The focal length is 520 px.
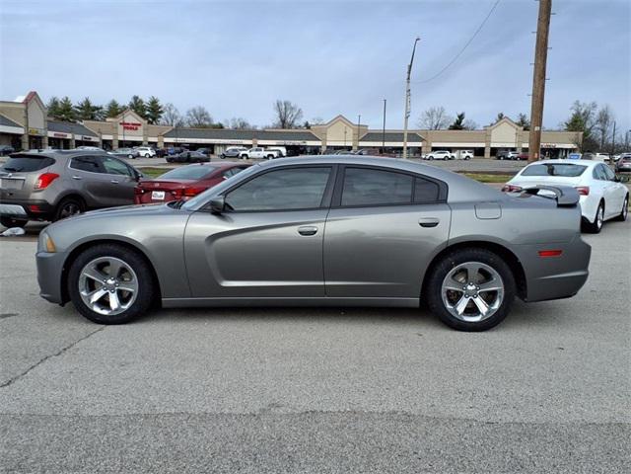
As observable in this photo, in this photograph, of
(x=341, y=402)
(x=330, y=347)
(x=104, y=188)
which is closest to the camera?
(x=341, y=402)

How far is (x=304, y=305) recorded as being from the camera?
4.76 metres

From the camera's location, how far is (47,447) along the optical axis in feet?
9.09

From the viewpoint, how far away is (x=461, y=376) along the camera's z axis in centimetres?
370

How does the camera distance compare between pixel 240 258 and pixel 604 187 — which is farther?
pixel 604 187

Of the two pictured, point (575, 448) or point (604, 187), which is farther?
point (604, 187)

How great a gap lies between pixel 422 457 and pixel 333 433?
51 cm

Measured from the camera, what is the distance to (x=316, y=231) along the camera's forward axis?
4.55 meters

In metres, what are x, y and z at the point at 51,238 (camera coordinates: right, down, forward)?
(-2.42, 0.01, 4.73)

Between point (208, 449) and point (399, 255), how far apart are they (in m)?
2.43

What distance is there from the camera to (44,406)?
3.22 metres

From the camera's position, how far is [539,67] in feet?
56.2

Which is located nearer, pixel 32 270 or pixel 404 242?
pixel 404 242

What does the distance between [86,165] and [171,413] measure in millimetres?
8727

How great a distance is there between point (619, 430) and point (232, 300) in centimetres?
307

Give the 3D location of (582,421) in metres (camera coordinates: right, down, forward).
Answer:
(1.60, 1.10, 3.10)

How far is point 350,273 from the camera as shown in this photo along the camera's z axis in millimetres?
4590

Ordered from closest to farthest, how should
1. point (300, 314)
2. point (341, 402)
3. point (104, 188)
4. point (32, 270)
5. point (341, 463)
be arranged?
point (341, 463) < point (341, 402) < point (300, 314) < point (32, 270) < point (104, 188)

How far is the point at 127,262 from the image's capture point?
4.66 meters

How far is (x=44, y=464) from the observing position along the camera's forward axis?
8.60 ft

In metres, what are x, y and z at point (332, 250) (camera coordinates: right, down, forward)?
(0.15, 0.12, 4.55)

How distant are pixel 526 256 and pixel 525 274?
0.16 metres

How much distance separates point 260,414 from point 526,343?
2.48 metres
